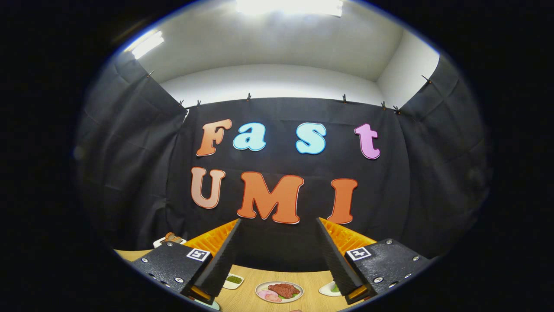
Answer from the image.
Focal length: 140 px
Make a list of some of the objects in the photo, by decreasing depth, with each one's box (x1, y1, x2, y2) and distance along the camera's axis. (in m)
orange letter: [196, 119, 232, 156]; 0.938 m
light blue letter: [233, 123, 266, 151]; 0.880 m
orange letter: [191, 167, 225, 209]; 0.853 m
light blue letter: [296, 123, 326, 154]; 0.837 m
purple letter: [354, 124, 380, 159]; 0.805 m
orange letter: [237, 172, 304, 224]; 0.748 m
orange letter: [327, 179, 358, 224]; 0.727 m

